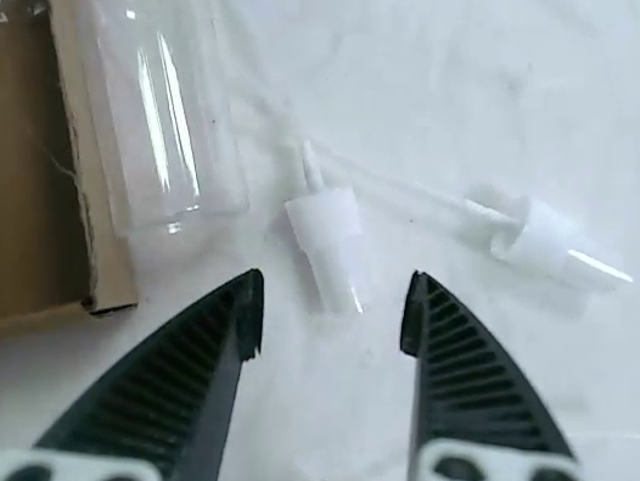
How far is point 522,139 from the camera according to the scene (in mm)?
206

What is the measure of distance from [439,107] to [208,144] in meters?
0.09

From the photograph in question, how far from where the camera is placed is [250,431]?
192 millimetres

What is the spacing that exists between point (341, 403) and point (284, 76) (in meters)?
0.12

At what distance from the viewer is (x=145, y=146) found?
195 millimetres

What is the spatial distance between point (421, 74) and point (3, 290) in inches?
6.62

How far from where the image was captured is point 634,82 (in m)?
0.21

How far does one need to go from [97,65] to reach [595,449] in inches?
8.74

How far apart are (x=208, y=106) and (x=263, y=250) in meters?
0.06

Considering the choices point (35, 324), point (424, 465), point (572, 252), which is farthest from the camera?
point (572, 252)

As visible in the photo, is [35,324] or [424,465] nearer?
[424,465]

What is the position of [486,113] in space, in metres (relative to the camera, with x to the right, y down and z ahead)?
(0.062, -0.047, 0.206)

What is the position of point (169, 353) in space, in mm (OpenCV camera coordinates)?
(-29, 22, 105)

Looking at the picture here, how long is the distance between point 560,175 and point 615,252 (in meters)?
0.03

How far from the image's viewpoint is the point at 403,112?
0.20m

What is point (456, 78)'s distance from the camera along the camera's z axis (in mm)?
207

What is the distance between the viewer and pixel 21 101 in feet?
0.64

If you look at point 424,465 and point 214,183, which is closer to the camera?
point 424,465

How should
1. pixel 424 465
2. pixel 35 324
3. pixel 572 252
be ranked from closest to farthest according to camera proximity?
pixel 424 465, pixel 35 324, pixel 572 252

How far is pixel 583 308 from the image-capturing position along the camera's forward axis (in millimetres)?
201

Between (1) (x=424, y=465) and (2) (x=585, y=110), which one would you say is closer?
(1) (x=424, y=465)

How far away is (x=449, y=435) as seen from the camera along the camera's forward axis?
0.09 m

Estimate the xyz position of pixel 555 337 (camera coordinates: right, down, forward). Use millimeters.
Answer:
(84, 35, 200)
